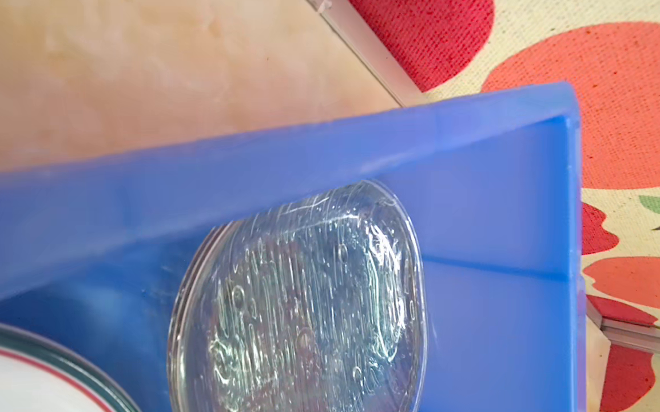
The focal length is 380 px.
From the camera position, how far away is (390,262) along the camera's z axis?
214 millimetres

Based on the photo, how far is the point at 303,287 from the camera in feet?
0.595

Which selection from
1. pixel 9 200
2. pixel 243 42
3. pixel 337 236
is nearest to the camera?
pixel 9 200

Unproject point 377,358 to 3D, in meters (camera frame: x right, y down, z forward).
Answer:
(0.024, 0.079, 0.219)

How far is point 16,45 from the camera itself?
107 millimetres

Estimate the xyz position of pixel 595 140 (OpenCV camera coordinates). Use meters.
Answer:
(0.191, -0.045, 0.326)

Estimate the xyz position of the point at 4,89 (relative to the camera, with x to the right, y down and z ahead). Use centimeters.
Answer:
(-10.1, -3.4, 10.4)

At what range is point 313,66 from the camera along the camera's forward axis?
0.203 metres

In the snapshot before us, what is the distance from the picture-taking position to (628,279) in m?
0.548

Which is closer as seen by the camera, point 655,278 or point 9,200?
point 9,200

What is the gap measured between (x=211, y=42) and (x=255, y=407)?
0.148 meters

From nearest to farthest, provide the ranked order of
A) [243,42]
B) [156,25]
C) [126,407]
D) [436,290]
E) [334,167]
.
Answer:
[334,167] < [126,407] < [156,25] < [243,42] < [436,290]

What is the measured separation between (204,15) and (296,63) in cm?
5.3

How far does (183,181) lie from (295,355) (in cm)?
14.6

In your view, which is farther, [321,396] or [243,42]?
[321,396]

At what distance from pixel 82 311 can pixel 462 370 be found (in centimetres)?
19.1

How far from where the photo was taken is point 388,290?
217 mm

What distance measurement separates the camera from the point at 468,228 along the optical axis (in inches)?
7.93

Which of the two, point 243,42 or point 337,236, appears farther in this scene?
point 337,236

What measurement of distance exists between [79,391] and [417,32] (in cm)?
25.9

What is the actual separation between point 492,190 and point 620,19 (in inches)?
4.75

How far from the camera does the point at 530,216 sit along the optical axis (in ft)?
0.599

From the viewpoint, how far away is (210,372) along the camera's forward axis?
138mm
